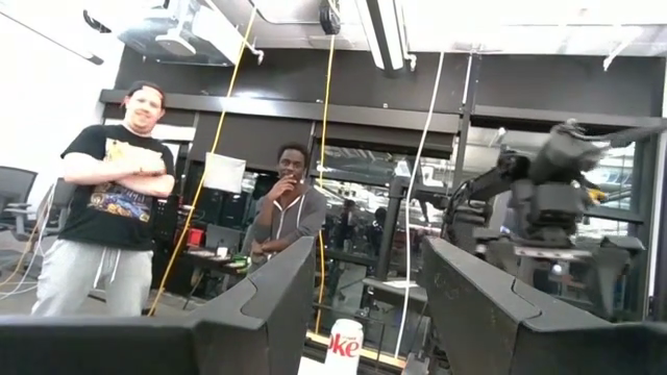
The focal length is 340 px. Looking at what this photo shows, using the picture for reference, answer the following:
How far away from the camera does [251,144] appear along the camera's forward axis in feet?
12.50

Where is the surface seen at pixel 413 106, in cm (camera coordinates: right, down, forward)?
(75.7, -83.7, 333.0)

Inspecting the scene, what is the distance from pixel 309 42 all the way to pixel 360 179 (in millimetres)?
1717

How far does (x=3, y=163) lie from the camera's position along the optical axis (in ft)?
11.75

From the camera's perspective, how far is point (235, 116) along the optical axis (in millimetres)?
3945

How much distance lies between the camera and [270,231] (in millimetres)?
1927

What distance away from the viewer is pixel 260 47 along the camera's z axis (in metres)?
4.14

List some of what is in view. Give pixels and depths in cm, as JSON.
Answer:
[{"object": "table", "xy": [208, 261], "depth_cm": 240.1}]

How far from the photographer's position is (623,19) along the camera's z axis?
2669 millimetres

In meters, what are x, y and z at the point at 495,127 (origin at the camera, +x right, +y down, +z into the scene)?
(1.507, -0.605, 3.184)

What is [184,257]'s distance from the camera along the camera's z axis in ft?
8.11

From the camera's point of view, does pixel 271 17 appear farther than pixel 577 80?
Yes

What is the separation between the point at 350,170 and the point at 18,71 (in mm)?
3743

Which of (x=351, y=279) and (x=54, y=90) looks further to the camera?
(x=54, y=90)

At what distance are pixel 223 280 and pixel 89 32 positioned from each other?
3.40 metres

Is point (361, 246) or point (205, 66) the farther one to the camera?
point (205, 66)

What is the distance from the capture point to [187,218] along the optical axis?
254.3 centimetres

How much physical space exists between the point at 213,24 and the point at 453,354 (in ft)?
14.43
